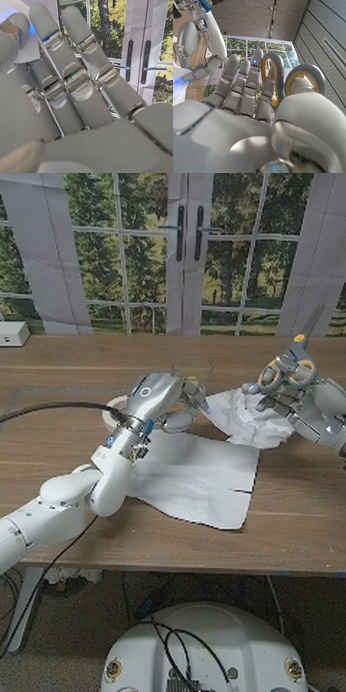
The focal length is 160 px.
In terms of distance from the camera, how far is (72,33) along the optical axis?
12.3cm

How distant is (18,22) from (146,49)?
1.487 feet

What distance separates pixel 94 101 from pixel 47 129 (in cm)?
3.8

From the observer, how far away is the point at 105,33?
536 millimetres

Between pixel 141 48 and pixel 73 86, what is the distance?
0.434 metres

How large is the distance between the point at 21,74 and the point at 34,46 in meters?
0.022

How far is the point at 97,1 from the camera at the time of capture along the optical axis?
509 millimetres

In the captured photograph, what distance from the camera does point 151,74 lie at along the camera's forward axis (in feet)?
1.712

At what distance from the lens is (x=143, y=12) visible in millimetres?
469

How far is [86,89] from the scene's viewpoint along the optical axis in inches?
4.44

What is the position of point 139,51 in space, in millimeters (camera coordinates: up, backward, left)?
(96, -506, -149)

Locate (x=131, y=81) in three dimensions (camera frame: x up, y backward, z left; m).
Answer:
(0.014, -0.556, -0.140)

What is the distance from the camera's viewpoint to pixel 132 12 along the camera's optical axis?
1.578 ft

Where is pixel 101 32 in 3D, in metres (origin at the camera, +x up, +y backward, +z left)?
(0.162, -0.541, -0.043)

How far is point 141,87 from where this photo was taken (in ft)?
1.807

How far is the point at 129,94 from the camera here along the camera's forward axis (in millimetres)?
111
